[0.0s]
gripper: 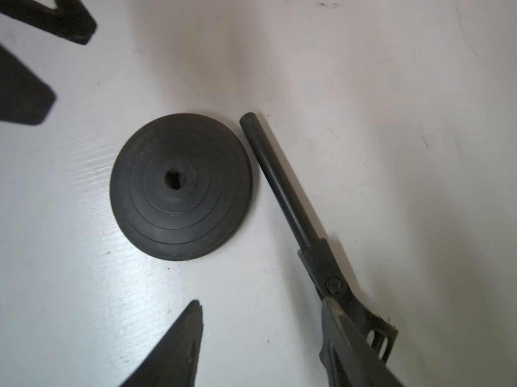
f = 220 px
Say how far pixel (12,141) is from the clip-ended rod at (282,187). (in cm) Roughly 23.0 centimeters.
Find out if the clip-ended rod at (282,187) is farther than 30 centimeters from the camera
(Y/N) N.
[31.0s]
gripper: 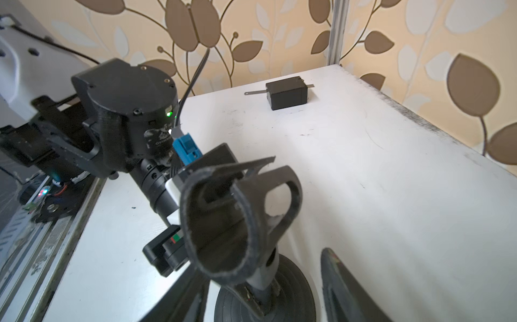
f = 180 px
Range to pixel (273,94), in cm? Roughly 46.3 centimeters.
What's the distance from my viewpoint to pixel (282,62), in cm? Roughly 65.5 centimeters.
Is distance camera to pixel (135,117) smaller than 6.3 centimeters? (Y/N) N.
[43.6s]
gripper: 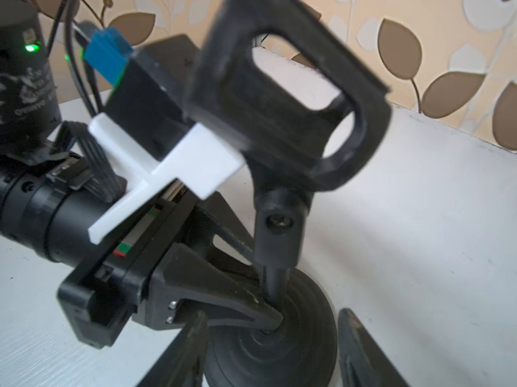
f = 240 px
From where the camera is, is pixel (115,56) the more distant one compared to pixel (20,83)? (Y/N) N.
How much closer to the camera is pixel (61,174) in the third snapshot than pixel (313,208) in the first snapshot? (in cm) 4.6 centimeters.
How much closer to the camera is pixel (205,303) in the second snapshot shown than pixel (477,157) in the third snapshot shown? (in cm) 26.1 centimeters.
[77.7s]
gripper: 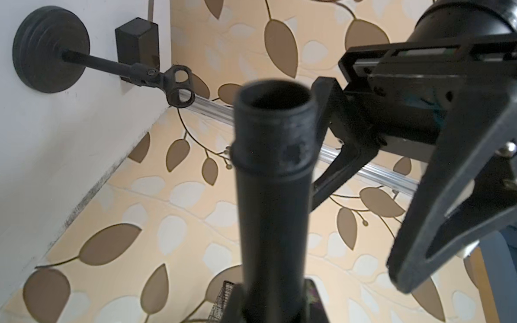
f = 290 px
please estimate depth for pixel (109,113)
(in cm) Roughly 58.4 centimeters.
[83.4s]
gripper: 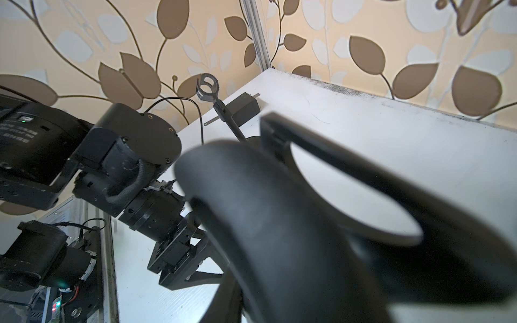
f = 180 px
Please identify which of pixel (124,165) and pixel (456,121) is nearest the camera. Pixel (124,165).
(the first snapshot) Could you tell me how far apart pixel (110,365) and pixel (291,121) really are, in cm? Roughly 22.4 centimeters.
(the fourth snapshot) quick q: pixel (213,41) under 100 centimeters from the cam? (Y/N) Y.
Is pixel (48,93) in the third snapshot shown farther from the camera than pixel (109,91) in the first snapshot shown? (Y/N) N.
